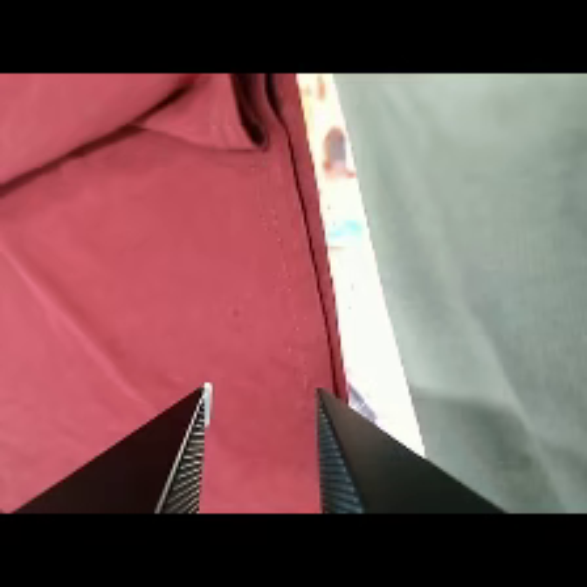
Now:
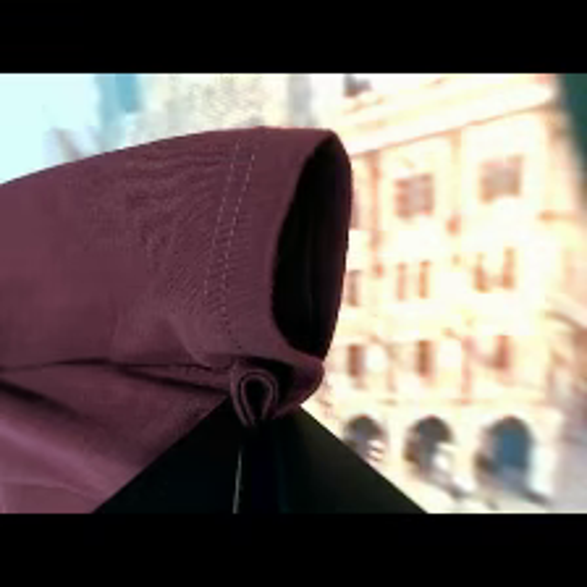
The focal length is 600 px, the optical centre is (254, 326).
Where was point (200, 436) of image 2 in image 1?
on the gripper
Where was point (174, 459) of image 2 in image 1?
on the gripper
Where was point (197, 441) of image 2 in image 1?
on the gripper
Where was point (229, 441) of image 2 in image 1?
on the gripper
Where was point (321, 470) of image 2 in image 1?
on the gripper
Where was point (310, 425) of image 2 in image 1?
on the gripper
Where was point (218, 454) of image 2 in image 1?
on the gripper
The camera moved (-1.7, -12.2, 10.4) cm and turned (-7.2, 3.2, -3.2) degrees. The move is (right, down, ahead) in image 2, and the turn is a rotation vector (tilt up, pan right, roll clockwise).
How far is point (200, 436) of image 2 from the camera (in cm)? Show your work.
In image 1: it moves with the camera, so can't triangulate
Estimated depth ~ 12.9 cm
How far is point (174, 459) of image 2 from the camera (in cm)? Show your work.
In image 1: it moves with the camera, so can't triangulate
Estimated depth ~ 11.8 cm
